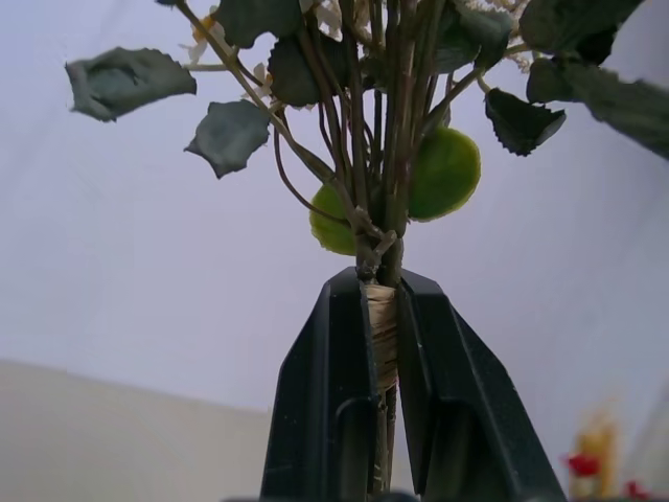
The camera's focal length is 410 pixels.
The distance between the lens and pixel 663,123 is 7.4 centimetres.
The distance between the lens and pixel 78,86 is 8.3 centimetres.
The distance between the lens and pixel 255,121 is 9.9 centimetres.
